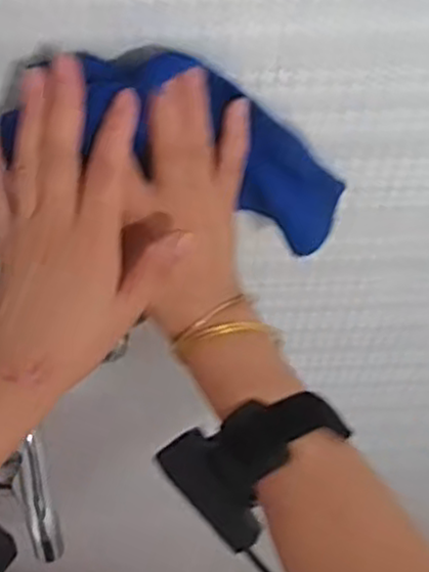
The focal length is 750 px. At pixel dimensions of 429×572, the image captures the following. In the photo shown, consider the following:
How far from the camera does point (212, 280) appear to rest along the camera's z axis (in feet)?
1.38

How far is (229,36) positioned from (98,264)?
0.13m

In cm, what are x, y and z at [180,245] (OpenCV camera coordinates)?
(-1.6, -2.1, 36.0)

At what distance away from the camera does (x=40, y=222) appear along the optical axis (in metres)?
0.35

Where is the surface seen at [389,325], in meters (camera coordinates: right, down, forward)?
(0.145, 0.031, 0.629)

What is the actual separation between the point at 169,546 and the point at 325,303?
949 mm

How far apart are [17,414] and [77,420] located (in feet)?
3.50

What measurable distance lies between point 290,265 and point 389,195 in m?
0.10

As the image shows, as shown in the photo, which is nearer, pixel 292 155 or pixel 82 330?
pixel 82 330

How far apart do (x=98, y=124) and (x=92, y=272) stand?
0.07 meters

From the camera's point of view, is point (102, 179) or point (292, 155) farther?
point (292, 155)

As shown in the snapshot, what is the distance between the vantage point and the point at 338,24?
35.6 centimetres

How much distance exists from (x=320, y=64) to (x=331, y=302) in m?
0.24

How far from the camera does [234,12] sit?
1.142 feet

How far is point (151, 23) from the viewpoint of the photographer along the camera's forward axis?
350mm

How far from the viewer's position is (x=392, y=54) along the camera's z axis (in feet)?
1.22

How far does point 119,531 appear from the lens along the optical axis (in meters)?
1.40

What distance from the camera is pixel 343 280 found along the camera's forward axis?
562 millimetres

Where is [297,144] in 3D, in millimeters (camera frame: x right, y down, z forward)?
(47, -81, 420)

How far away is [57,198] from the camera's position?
1.138ft
